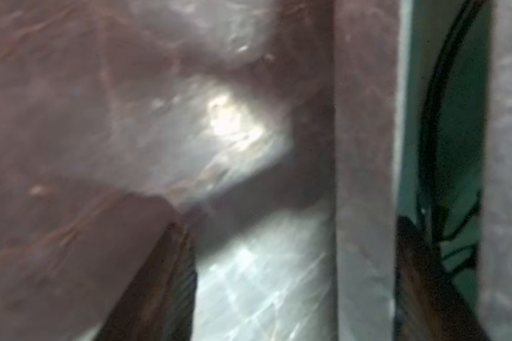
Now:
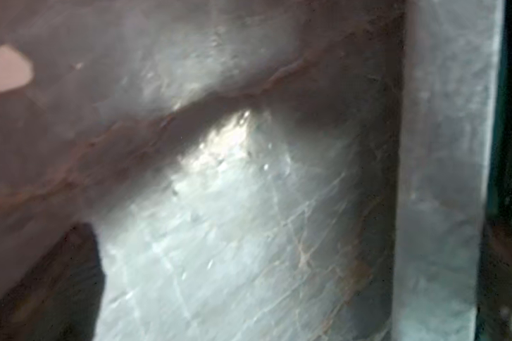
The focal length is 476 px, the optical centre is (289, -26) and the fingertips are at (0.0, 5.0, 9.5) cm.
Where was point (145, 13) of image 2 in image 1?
[15, 120]
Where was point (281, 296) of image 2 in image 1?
out of view
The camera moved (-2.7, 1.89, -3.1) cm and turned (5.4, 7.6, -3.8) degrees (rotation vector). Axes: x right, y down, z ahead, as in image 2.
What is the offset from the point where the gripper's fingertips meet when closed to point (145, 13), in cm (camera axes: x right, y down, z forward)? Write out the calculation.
Match in image 1: (15, 120)
Lens distortion: small
Without the rotation = (15, 120) rotated by (-5.4, -7.6, 3.8) degrees = (-101, 164)
Shift in x = -101 - 145 = -246 px
Pixels from centre = -101 - 289 = -390 px
Depth = (focal length * move right - pixels from centre * move ahead) / shift = (476 * (-2.7) - (-390) * (-3.1)) / (-246) = (-1285.2 - 1209) / (-246) = -2494.2 / (-246) = 10.1 cm
Right of the camera = (x - centre x) * depth / focal length = (145 - 289) * 10.1 / 476 = -3.1 cm
Down from the camera = (y - centre y) * depth / focal length = (13 - (-26)) * 10.1 / 476 = 0.8 cm
From the fingertips = (right, down, depth) - fingertips = (-3.1, 0.8, 10.1) - (0.0, 5.0, 9.5) = (-3.1, -4.2, 0.6) cm
Is that point where the fingertips would close? no
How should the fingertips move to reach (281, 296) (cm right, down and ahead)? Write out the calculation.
Match in image 1: out of view, so can't triangulate
Depth ≈ 13.2 cm
Right of the camera ≈ -0.2 cm
Down from the camera ≈ 8.4 cm
From the fingertips = (right, down, depth) - fingertips = (-0.2, 8.4, 13.2) - (0.0, 5.0, 9.5) = (-0.2, 3.4, 3.7) cm
Is that point where the fingertips would close? no
